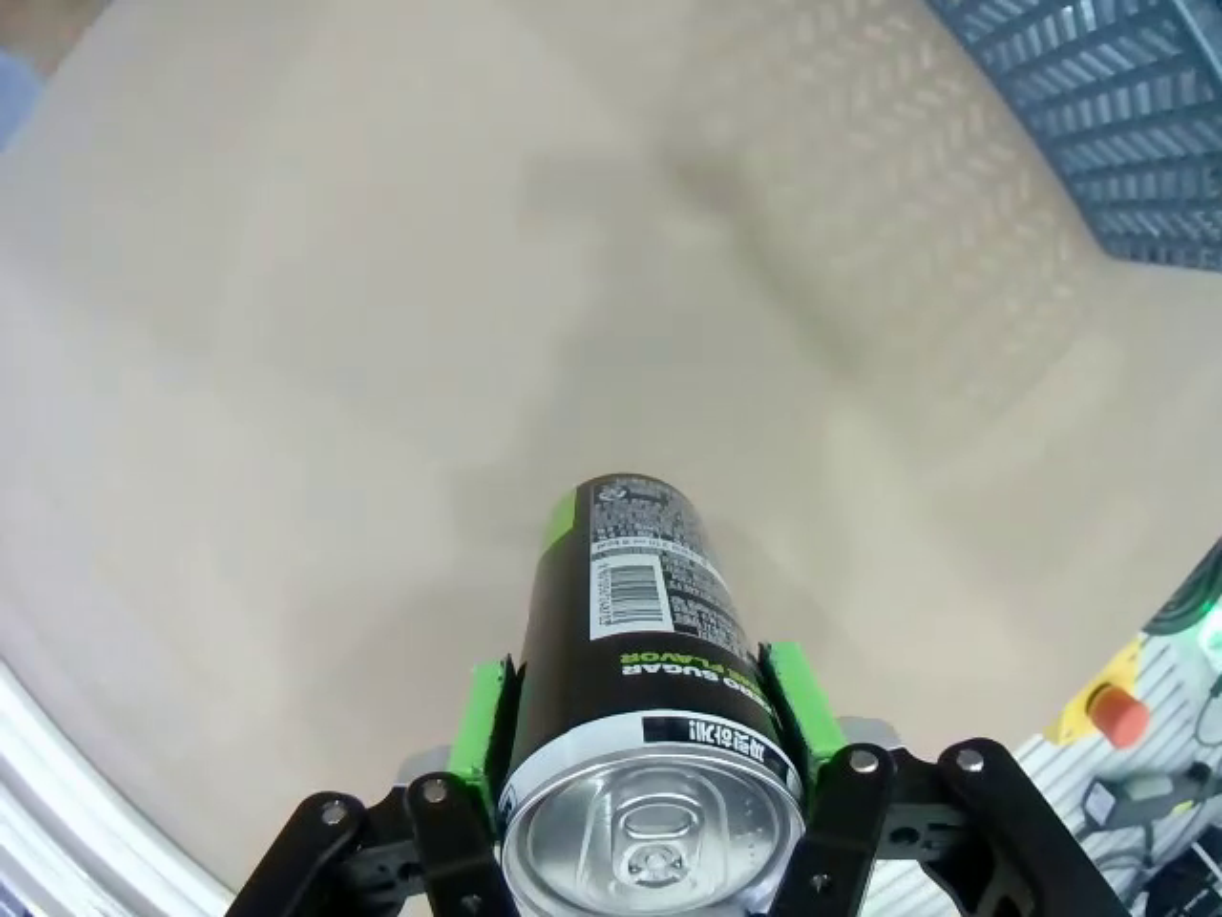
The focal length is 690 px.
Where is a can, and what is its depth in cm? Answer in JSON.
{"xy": [652, 797], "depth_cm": 10.0}
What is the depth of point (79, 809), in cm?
29.9
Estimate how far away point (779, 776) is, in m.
0.099
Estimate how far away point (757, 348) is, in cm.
25.9
